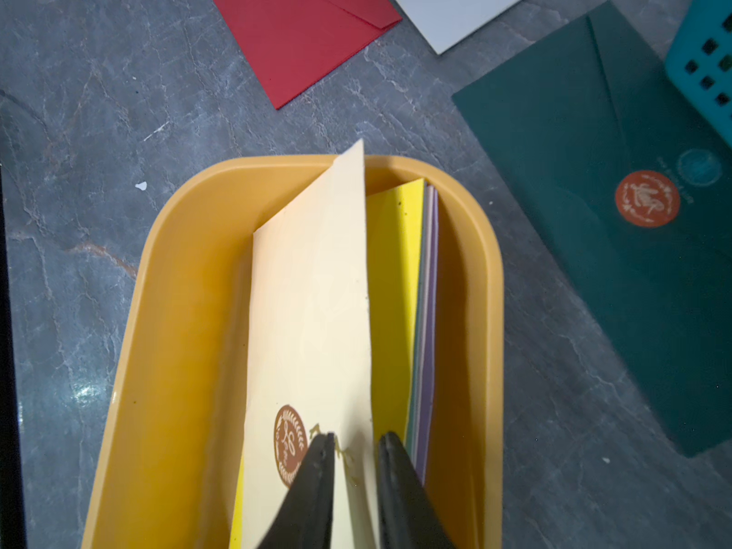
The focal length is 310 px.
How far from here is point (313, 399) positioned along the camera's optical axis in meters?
0.128

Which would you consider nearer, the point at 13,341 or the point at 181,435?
the point at 181,435

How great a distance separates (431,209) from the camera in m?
0.127

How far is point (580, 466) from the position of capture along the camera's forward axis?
0.159 meters

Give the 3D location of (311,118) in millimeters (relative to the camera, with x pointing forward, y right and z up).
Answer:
(221, -40, 105)

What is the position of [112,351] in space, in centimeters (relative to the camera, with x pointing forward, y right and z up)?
(21.5, -18.4, -5.2)

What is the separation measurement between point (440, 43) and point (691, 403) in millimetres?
239

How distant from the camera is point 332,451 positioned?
86mm

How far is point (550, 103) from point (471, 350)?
161 millimetres

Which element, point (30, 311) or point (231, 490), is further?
point (30, 311)

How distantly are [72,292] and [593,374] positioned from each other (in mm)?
356

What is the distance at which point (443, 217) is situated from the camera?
0.138 metres

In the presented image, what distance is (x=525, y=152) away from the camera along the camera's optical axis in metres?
0.191

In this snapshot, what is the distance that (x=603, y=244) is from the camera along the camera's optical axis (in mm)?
175

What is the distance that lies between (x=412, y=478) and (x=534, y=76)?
22.5 cm

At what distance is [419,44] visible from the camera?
0.216 meters

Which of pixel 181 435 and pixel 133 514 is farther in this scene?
pixel 181 435

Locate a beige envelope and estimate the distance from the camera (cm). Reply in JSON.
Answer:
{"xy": [309, 295], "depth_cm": 14.2}

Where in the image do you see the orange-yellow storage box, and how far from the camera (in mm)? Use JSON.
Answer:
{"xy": [153, 285], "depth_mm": 150}
